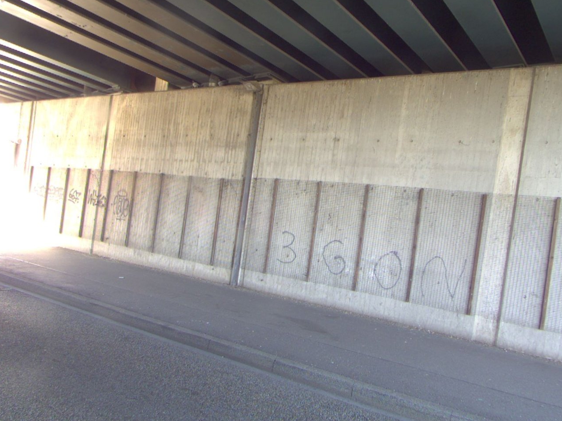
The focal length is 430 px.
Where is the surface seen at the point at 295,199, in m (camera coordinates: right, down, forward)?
(0.32, -0.21, 9.27)

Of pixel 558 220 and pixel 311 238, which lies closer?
pixel 558 220

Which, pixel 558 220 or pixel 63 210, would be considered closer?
pixel 558 220

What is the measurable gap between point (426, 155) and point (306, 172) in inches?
97.1

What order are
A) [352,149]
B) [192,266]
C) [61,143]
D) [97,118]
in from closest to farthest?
1. [352,149]
2. [192,266]
3. [97,118]
4. [61,143]

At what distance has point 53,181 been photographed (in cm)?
1428

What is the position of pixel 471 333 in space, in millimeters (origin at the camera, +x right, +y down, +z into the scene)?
(3209, 1999, 7112)

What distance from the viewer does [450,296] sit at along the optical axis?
7359 millimetres

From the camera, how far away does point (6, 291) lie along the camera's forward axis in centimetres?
759

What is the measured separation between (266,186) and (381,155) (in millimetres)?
2696

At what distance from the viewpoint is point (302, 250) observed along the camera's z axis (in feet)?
29.7

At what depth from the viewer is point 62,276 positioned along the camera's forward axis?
8838 mm

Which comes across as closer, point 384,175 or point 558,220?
point 558,220

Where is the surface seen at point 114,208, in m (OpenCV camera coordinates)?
(-4.74, -0.04, 12.52)

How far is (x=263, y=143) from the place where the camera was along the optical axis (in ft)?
32.5

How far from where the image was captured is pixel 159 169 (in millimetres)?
11665

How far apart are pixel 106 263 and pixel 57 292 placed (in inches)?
168

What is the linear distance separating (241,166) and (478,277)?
5.55 meters

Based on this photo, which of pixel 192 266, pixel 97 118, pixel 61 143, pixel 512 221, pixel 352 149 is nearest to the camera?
pixel 512 221

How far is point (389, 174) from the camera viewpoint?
823 cm

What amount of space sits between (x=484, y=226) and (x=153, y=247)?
8050mm

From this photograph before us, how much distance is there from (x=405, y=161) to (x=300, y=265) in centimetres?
290

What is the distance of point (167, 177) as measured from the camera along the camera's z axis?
11504 mm
